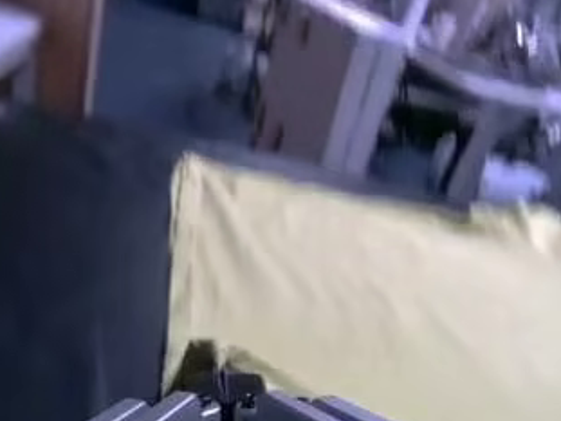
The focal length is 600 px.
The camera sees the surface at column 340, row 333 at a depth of 17.0 in.
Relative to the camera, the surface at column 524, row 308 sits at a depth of 21.6 in.
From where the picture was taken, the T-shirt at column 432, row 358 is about 17.3 in away.
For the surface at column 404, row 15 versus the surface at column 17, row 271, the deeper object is the surface at column 404, row 15.
